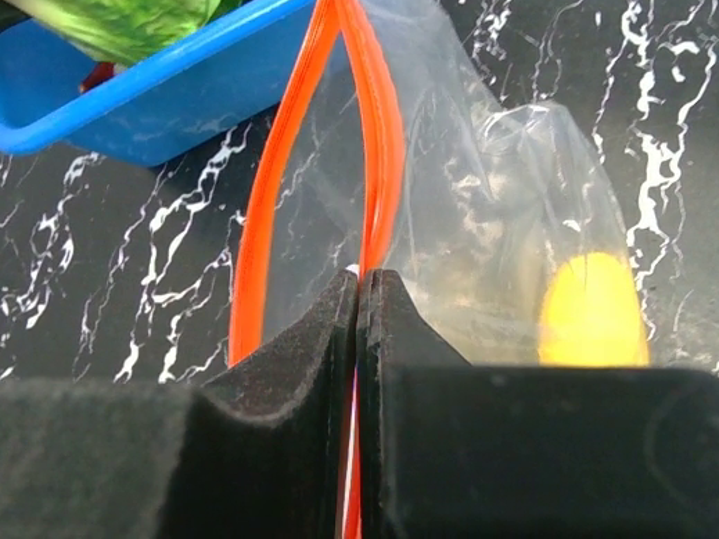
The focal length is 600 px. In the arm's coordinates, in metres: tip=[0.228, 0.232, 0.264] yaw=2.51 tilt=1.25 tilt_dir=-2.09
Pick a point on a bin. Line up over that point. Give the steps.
Bin: at (211, 81)
Spot straight below the gripper: (499, 371)
Error right in the picture ≈ -0.164 m
Error up in the picture ≈ 0.185 m
Picture right, in the arm's axes = (cos(yaw), sin(yaw)) = (cos(2.51), sin(2.51)) = (-0.807, 0.590)
Picture up, in the arm's axes = (-sin(yaw), cos(yaw)) = (-0.590, -0.807)
Move = error right * picture right + error up * picture up = -0.164 * (-0.807, 0.590) + 0.185 * (-0.590, -0.807) = (0.023, -0.246) m
Target = tip + move = (0.228, 0.232) + (0.023, -0.246) = (0.251, -0.014) m
Distance to move = sqrt(0.023^2 + (-0.246)^2) = 0.247 m
Lined up before moving (within 0.02 m)? 0.247 >= 0.02, so no
